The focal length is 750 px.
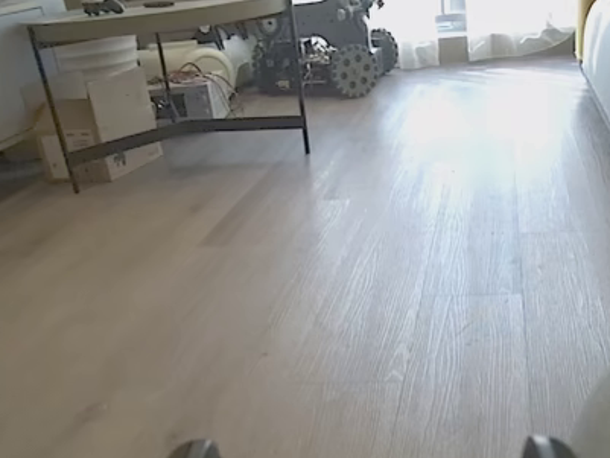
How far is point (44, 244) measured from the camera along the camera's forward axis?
6.670 feet

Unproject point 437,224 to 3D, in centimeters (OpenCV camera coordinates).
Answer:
(30.4, -0.6, 174.4)

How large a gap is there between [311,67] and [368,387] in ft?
8.783

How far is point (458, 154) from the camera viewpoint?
2.308 meters

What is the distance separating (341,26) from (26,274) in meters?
2.144

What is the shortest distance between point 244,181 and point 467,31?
214.1 centimetres

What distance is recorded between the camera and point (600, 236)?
60.28 inches

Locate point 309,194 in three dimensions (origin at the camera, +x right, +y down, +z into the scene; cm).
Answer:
(1.5, -8.8, 211.2)

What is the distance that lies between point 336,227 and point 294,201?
0.926 ft

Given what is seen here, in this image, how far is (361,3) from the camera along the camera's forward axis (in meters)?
3.529

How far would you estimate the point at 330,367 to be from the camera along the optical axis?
118.4 centimetres

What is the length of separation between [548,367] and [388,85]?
105.72 inches

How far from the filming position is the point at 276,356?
4.080 ft

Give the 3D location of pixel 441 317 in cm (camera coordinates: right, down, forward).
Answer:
(23.5, 15.3, 128.6)

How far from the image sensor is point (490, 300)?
1319 millimetres

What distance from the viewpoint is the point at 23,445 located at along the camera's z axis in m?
1.108

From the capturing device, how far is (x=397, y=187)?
205.3 centimetres
